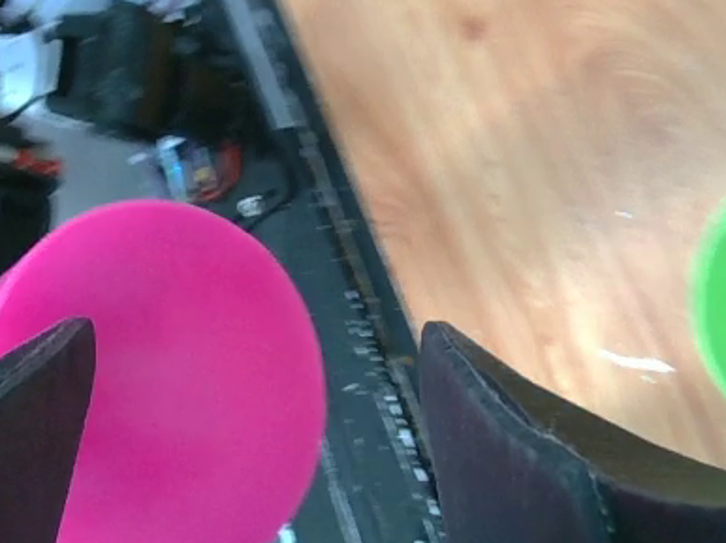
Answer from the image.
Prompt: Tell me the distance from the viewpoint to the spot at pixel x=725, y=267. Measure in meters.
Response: 0.210 meters, roughly.

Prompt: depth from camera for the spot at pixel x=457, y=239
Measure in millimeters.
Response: It's roughly 440 millimeters from the lens.

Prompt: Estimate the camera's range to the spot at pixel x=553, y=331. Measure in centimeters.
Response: I'd say 40.4 centimeters.

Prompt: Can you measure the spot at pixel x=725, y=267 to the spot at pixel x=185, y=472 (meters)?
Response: Best guess: 0.153 meters.

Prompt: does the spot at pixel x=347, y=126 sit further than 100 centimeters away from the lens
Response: no

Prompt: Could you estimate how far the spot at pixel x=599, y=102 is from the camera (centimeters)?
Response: It's about 39.3 centimeters away.

